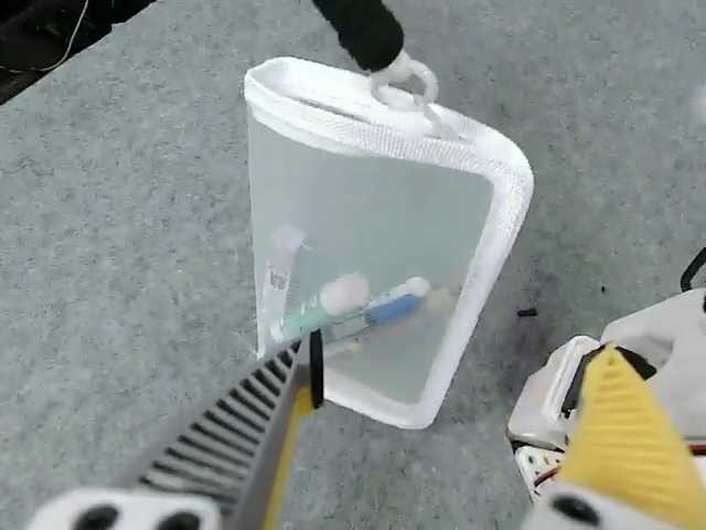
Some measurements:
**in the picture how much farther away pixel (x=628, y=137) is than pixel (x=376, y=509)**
My estimate is 5.1in.

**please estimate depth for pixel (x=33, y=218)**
It's about 16.0in away.

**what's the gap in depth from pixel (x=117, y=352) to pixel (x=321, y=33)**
Just about 5.7in.

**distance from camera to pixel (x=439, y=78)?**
18.8in, roughly.

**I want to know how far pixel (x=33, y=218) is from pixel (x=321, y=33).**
Close to 12.4in.

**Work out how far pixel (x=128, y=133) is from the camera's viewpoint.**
It's 17.6in away.

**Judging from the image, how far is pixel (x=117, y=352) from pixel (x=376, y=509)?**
8.2in

